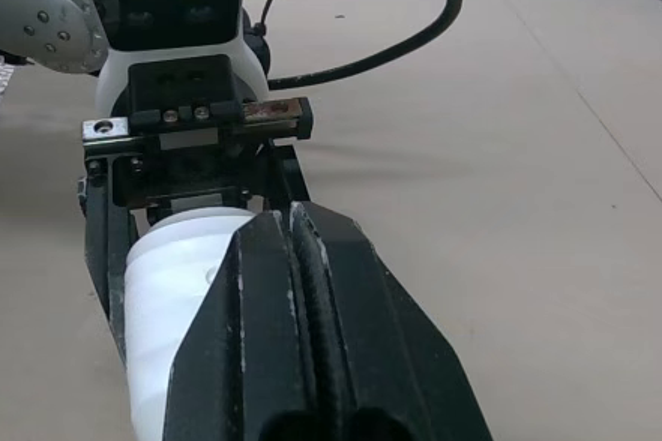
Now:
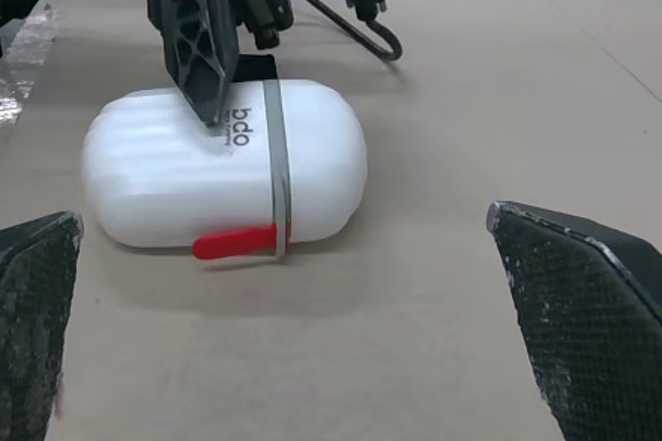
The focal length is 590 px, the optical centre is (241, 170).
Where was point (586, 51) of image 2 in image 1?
[563, 101]
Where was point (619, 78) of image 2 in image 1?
[594, 138]
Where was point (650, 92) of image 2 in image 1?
[626, 155]
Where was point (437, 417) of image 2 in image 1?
out of view
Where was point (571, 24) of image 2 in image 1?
[550, 63]
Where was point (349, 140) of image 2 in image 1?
hidden
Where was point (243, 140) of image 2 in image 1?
hidden
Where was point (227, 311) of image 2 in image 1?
out of view
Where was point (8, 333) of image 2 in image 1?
on the gripper
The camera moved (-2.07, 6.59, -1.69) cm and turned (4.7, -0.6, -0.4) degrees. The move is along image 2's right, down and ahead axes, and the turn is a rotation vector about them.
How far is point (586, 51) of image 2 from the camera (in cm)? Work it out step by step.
Same point in image 1: (563, 101)
Lens distortion: small
With the camera's turn undone = (563, 101) rotated by (-4.7, 0.6, 0.4) degrees = (569, 152)
Parallax in y = 152 - 51 = 101 px
Pixels from centre = 152 - 170 = -18 px
Depth = (focal length × move down - pixels from centre × move ahead) / parallax = (590 × 6.59 - (-18) × (-1.69)) / 101 = (3888.1 - 30.42) / 101 = 3857.68 / 101 = 38.2 cm
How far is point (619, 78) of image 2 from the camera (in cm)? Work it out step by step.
Same point in image 1: (594, 138)
Lens distortion: small
With the camera's turn undone = (594, 138) rotated by (-4.7, 0.6, 0.4) degrees = (602, 189)
Parallax in y = 189 - 78 = 111 px
Pixels from centre = 189 - 170 = 19 px
Depth = (focal length × move down - pixels from centre × move ahead) / parallax = (590 × 6.59 - 19 × (-1.69)) / 111 = (3888.1 - (-32.11)) / 111 = 3920.21 / 111 = 35.3 cm
